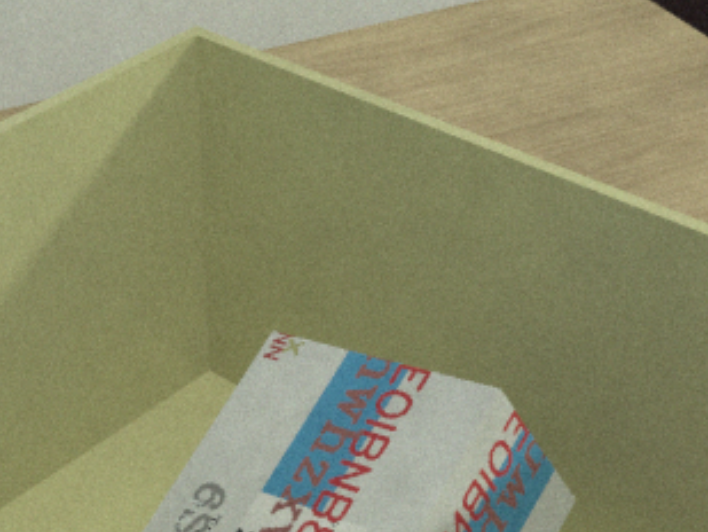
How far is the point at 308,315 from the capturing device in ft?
2.42

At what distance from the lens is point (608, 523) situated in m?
0.67

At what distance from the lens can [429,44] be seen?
108.1 cm

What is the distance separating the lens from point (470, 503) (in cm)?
54.0

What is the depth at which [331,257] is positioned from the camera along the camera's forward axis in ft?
2.34

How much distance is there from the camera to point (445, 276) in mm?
674
